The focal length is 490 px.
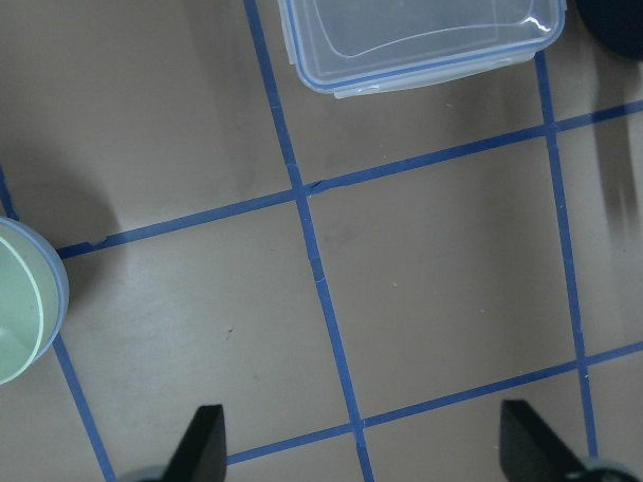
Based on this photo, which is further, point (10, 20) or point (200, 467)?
point (10, 20)

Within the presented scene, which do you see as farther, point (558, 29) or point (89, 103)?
point (89, 103)

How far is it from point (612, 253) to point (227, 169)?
37.8cm

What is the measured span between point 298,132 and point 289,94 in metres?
0.03

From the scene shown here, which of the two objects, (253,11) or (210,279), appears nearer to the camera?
(253,11)

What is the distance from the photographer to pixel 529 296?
18.89 inches

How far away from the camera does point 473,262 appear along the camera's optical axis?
46.8 centimetres

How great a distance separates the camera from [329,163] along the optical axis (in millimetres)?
441

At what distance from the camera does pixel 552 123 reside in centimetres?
45.1

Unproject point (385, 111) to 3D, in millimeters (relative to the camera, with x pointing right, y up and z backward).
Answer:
(57, 115, -437)

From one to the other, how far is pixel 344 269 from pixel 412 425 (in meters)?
0.18

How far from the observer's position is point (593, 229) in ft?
1.55

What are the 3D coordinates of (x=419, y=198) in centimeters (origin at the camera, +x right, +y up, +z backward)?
(9.0, 3.9, -45.3)

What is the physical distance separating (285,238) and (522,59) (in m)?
0.24

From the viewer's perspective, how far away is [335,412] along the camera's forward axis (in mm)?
486

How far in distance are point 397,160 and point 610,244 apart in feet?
0.75

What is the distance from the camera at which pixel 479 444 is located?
506 millimetres

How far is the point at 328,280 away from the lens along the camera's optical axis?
1.511ft

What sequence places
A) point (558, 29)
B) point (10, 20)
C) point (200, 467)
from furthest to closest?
point (10, 20), point (558, 29), point (200, 467)

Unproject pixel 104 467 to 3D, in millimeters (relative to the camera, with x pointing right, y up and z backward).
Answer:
(-211, -221, -478)

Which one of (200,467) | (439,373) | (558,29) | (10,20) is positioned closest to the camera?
(200,467)

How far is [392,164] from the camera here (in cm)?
44.5

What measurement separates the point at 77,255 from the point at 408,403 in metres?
0.34
